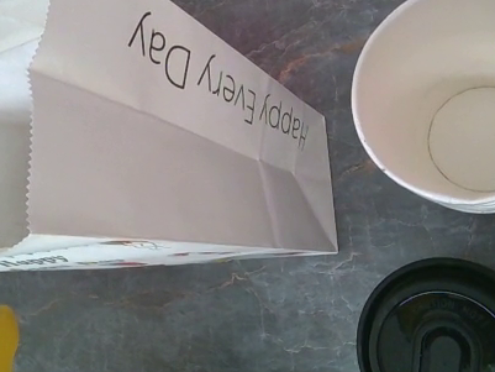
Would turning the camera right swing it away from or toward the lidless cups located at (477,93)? toward
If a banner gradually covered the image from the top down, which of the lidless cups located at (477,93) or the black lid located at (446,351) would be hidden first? the lidless cups
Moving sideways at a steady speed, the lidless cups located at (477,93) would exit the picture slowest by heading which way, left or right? left
